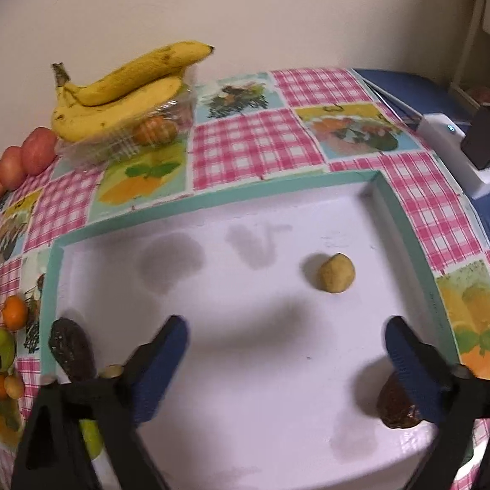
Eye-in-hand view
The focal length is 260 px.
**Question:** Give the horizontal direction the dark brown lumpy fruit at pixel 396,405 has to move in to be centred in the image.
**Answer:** left

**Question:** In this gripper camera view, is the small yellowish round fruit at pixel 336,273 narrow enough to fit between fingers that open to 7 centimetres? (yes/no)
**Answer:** yes

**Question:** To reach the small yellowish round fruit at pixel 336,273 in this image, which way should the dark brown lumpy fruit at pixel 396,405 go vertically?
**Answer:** up

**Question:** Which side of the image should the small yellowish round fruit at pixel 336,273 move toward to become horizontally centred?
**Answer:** left

